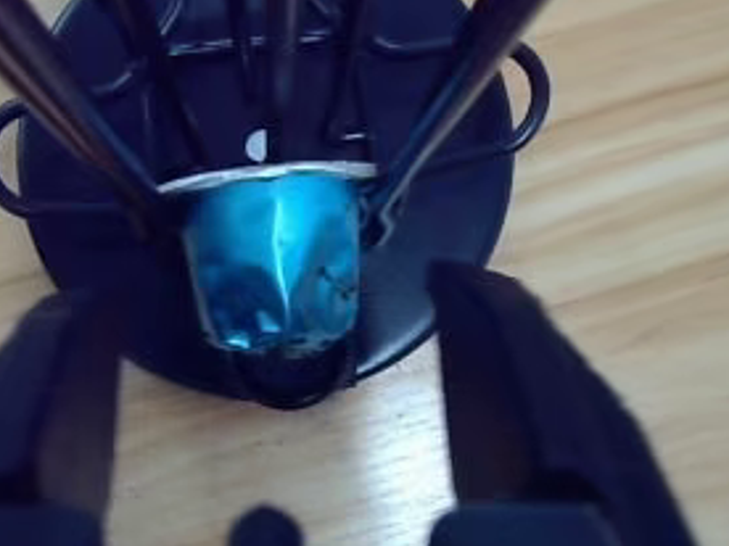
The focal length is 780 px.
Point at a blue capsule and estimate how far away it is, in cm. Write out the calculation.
Pixel: (268, 270)
Edges: (266, 167), (266, 354)
Size in pixels = 354 − 167 = 187 px
Actual size ≈ 3.3 cm
Depth = focal length × actual size ÷ size in pixels = 780 × 3.3 ÷ 187 = 13.8 cm
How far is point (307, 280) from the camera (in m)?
0.13
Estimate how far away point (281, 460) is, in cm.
17.8
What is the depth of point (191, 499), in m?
0.18
